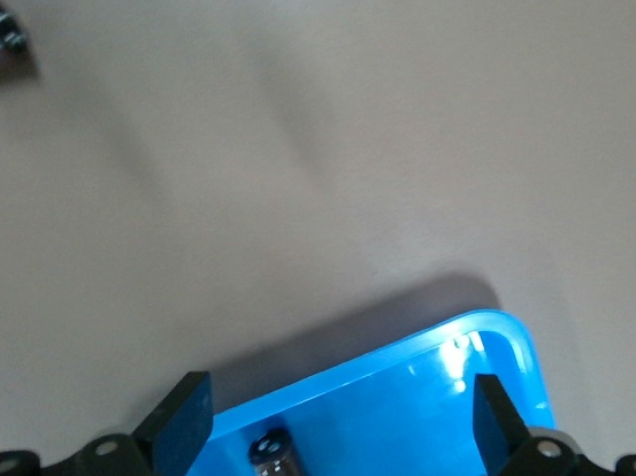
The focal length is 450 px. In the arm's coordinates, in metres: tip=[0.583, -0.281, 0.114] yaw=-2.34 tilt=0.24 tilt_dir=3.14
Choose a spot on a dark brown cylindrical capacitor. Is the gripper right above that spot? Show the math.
Dark brown cylindrical capacitor: pixel (273, 457)
Spot straight below the gripper: (321, 280)
Offset right in the picture: about -0.038 m
Offset up in the picture: about -0.106 m
Picture right, in the arm's axes = (cos(yaw), sin(yaw)) = (cos(-2.34), sin(-2.34)) = (-0.696, -0.718)
Picture up, in the arm's axes = (-sin(yaw), cos(yaw)) = (0.718, -0.696)
Move = offset right * picture right + offset up * picture up = -0.038 * (-0.696, -0.718) + (-0.106) * (0.718, -0.696) = (-0.050, 0.101) m
Target = tip + move = (0.583, -0.281) + (-0.050, 0.101) = (0.533, -0.180) m
Length of the move = sqrt((-0.050)^2 + 0.101^2) = 0.113 m
Lined up (within 0.02 m)? 0.113 >= 0.02, so no
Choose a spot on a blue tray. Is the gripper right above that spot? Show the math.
Blue tray: pixel (378, 424)
Spot straight below the gripper: (321, 280)
Offset right in the picture: about 0.035 m
Offset up in the picture: about -0.112 m
Picture right, in the arm's axes = (cos(yaw), sin(yaw)) = (cos(-2.34), sin(-2.34)) = (-0.696, -0.718)
Picture up, in the arm's axes = (-sin(yaw), cos(yaw)) = (0.718, -0.696)
Move = offset right * picture right + offset up * picture up = 0.035 * (-0.696, -0.718) + (-0.112) * (0.718, -0.696) = (-0.105, 0.053) m
Target = tip + move = (0.583, -0.281) + (-0.105, 0.053) = (0.478, -0.228) m
Length of the move = sqrt((-0.105)^2 + 0.053^2) = 0.118 m
Lined up (within 0.02 m)? 0.118 >= 0.02, so no
